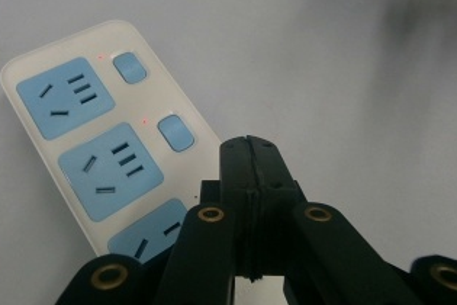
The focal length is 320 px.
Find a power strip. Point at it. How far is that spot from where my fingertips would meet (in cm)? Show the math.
Where the fingertips would meet: at (243, 163), depth ≈ 11.4 cm
Power strip: at (125, 140), depth ≈ 14.1 cm
Forward = object depth - fingertip depth = 14.1 - 11.4 = 2.7 cm
Right of the fingertips ≈ -5.0 cm
Down from the fingertips ≈ -0.9 cm
Total distance = √(forward² + right² + down²) = √(2.7² + (-5.0)² + (-0.9)²) = 5.8 cm
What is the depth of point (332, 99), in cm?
20.3
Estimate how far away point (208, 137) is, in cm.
14.8
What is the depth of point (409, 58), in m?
0.23
